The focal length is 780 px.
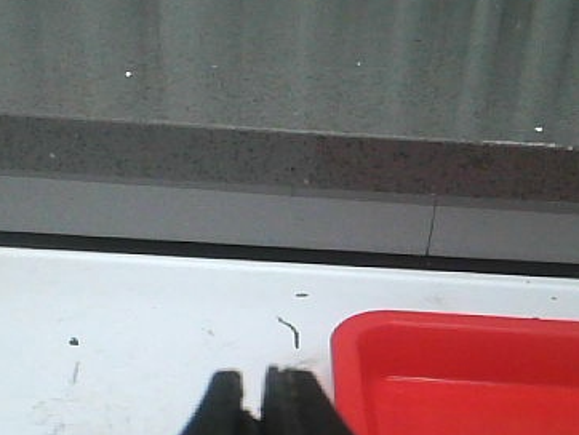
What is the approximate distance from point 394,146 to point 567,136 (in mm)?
118

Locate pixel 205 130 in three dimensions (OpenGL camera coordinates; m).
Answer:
(-0.055, 0.057, -0.513)

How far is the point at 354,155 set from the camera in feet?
1.71

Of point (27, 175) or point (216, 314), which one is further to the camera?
point (27, 175)

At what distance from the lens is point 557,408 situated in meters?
0.42

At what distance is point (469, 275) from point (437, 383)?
0.14 meters

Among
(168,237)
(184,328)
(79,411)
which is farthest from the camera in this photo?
(168,237)

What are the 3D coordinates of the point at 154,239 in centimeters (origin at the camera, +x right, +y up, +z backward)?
(-9.7, -1.5, -55.7)

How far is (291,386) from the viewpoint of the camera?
0.11 m

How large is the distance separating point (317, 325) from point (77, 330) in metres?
0.14

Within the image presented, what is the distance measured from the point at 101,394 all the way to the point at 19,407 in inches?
1.59

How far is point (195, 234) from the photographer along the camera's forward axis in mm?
554

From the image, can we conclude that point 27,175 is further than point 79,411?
Yes

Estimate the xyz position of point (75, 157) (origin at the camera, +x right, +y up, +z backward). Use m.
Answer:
(-0.143, 0.040, -0.522)

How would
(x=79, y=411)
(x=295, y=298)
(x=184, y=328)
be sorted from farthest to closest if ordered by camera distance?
1. (x=295, y=298)
2. (x=184, y=328)
3. (x=79, y=411)

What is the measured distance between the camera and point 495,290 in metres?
0.53

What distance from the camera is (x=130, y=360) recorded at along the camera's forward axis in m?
0.43

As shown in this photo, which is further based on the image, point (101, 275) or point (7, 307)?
point (101, 275)

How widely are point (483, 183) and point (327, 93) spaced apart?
14.4cm

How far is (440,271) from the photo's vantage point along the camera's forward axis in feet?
1.85

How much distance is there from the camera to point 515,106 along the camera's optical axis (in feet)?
1.97

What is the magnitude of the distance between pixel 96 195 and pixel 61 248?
0.158 feet

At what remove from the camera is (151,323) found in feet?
1.53
